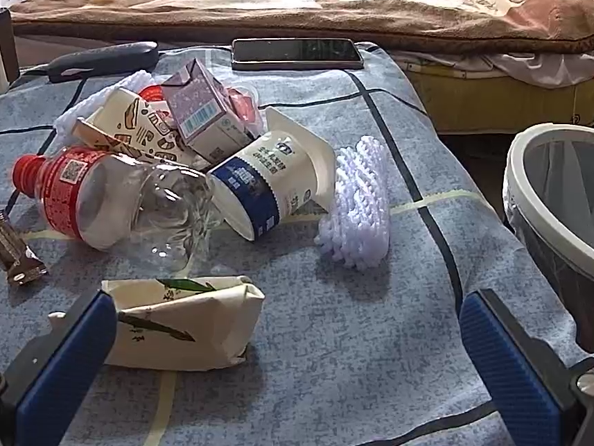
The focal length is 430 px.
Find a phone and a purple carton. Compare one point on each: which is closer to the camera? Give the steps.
Phone: at (296, 54), depth ≈ 50.9 cm
Purple carton: at (199, 109), depth ≈ 29.1 cm
Compare the depths: 29.1 < 50.9
Closer: purple carton
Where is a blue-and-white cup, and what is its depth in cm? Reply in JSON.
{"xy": [272, 179], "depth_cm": 24.3}
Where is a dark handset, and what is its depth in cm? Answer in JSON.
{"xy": [101, 59], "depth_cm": 47.3}
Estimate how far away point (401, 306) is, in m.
0.210
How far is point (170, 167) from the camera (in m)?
0.226
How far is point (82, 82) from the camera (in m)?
0.463
